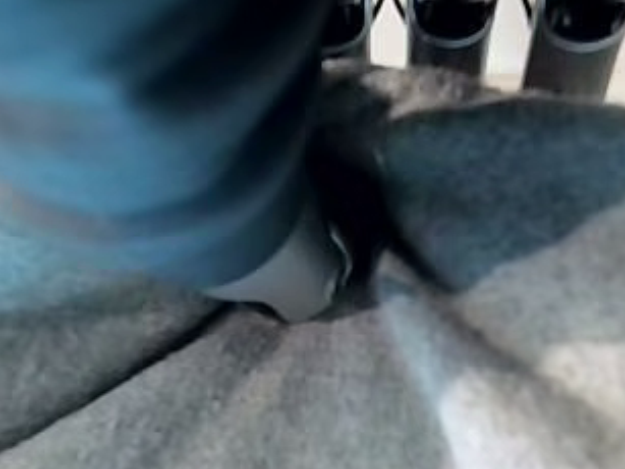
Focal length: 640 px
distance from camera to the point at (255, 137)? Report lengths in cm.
6.8
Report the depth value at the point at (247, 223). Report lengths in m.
0.075
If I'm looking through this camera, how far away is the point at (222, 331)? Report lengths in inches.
3.8
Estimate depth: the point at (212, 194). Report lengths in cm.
6.9
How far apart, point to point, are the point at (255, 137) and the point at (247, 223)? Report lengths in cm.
1.1
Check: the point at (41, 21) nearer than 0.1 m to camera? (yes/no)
Yes.
